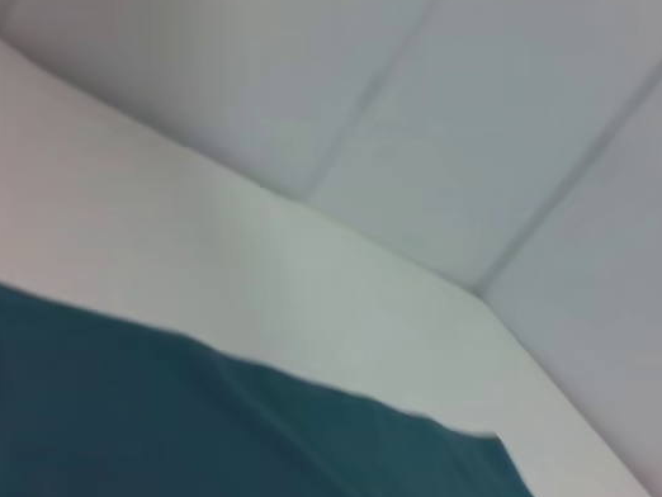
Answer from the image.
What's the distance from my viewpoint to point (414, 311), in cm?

92.0 centimetres

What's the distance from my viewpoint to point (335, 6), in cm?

87.5 centimetres

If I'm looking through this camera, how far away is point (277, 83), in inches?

35.3 inches

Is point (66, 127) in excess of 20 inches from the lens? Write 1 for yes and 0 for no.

1

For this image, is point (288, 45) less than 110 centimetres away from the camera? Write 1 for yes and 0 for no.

1

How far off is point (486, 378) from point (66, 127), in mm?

522 millimetres

